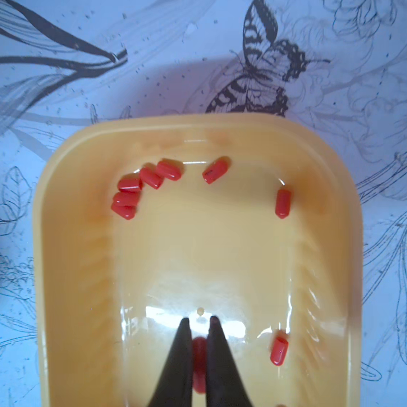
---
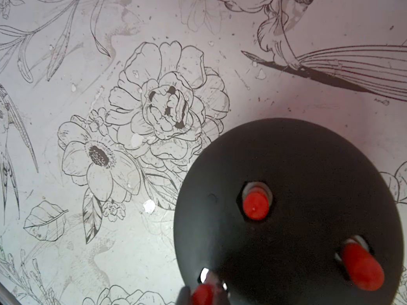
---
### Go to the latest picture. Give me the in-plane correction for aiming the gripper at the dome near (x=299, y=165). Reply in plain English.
Needs 4 centimetres right and 3 centimetres up to point at the dome near (x=299, y=165).

